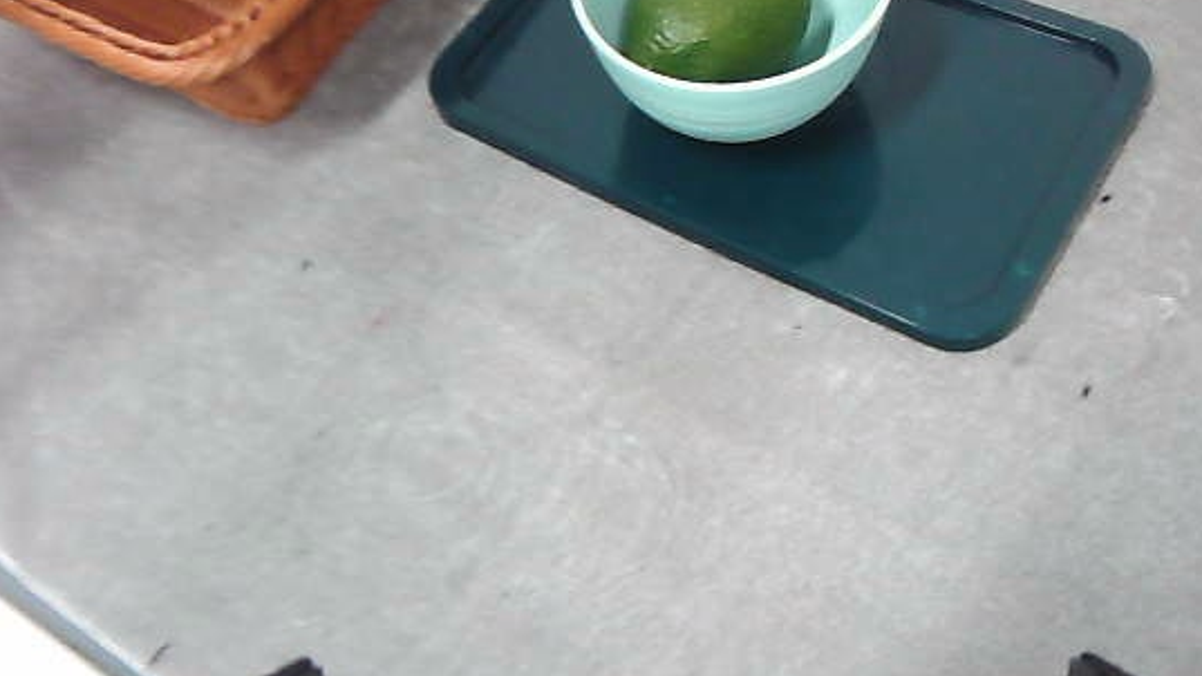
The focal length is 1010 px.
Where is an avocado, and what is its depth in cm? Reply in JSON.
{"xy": [719, 7], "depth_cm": 36.8}
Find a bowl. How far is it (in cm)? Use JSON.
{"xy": [733, 106], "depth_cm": 35.4}
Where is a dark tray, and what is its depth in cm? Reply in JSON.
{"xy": [943, 162], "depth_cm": 39.5}
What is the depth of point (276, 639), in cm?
33.9
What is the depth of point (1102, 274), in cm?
37.2
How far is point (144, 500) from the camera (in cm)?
36.5
